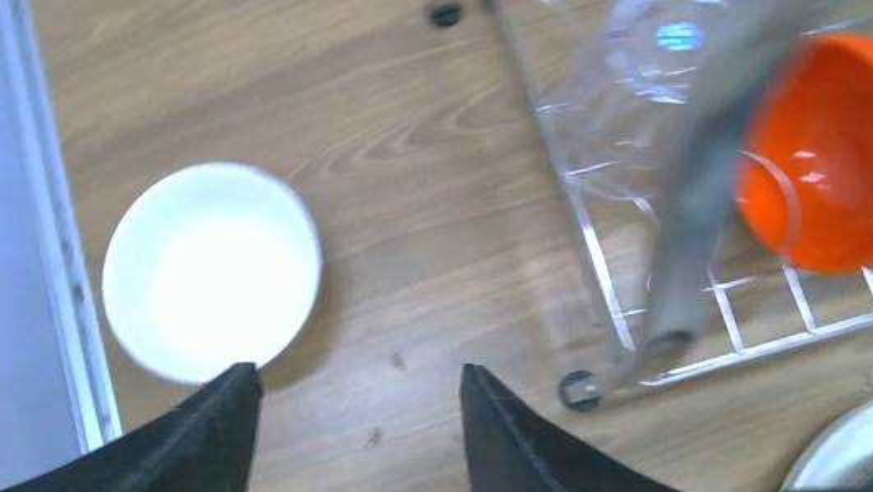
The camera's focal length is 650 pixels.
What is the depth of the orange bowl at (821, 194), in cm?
30.4
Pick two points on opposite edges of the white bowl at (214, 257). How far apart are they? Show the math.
Real size: about 11.7 cm
Edges: (103, 300), (317, 241)
Apparent size = sqrt((317 - 103)^2 + (300 - 241)^2) = 222 px
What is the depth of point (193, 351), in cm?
36.1
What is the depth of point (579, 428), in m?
0.368
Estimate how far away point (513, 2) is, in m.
0.427
